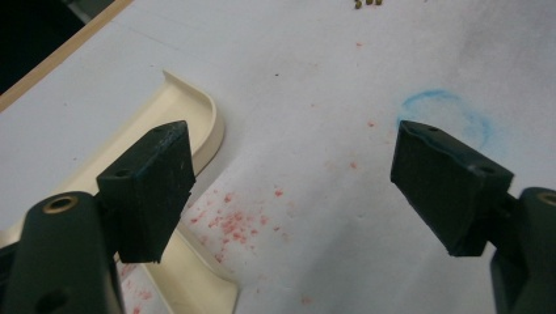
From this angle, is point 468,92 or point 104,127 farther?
point 104,127

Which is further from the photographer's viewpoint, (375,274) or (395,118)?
(395,118)

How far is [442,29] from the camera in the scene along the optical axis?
192 mm

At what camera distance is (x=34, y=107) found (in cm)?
30.4

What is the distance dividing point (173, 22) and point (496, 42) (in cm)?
29.0

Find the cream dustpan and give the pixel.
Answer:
[190, 131]

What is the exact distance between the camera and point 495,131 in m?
0.149

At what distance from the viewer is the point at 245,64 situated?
0.235 meters

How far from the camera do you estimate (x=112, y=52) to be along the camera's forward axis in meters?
0.313

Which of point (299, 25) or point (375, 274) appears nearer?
point (375, 274)

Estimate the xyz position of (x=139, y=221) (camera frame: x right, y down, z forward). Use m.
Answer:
(-0.037, 0.017, 0.075)

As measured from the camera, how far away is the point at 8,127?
0.979 feet

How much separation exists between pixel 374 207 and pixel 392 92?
0.077m

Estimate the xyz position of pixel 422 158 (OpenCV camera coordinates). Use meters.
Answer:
(0.047, 0.001, 0.093)

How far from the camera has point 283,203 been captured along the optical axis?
16.4 centimetres

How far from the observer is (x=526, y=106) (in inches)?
5.91

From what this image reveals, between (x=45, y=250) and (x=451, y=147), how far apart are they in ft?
0.347

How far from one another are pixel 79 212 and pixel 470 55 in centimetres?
21.3
